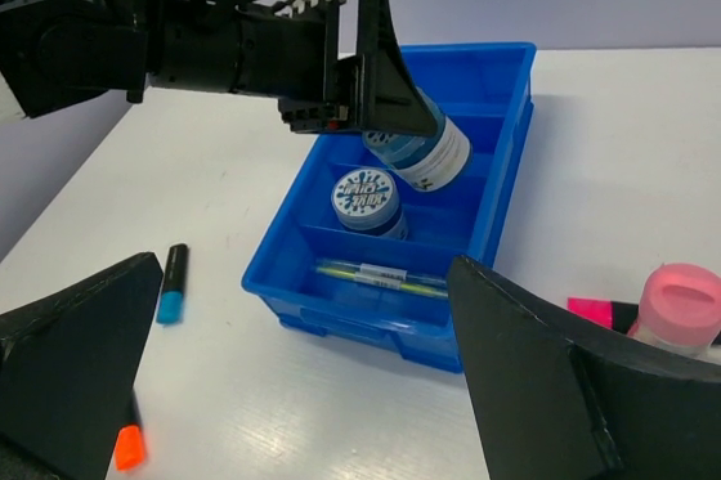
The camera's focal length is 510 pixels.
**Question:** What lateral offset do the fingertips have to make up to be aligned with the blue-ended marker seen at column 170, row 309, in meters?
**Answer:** In the left-right direction, the blue-ended marker seen at column 170, row 309 is displaced from the claw by 0.161 m to the left.

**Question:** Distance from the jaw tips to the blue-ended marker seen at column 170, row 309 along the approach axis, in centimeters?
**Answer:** Along the tool axis, the blue-ended marker seen at column 170, row 309 sits beyond the tool tip by 18.6 cm.

